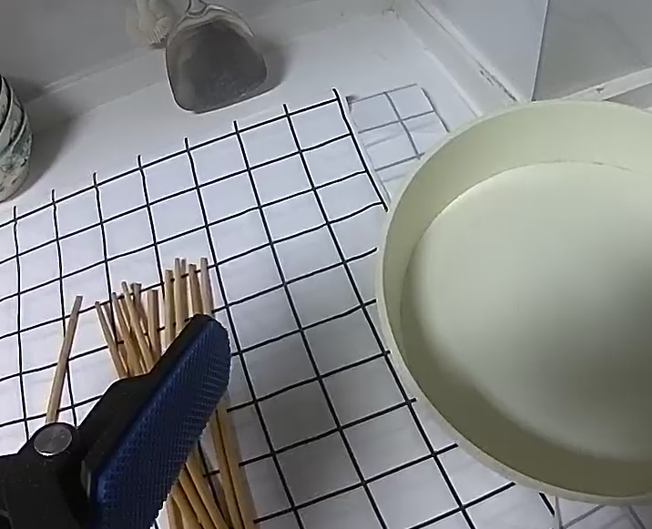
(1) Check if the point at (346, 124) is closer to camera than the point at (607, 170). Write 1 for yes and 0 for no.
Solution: 0
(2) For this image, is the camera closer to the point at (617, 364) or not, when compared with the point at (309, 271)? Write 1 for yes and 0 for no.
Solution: 1
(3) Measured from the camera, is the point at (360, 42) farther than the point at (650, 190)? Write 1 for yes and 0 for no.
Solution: 1
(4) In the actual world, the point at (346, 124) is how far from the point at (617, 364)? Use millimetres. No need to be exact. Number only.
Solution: 301
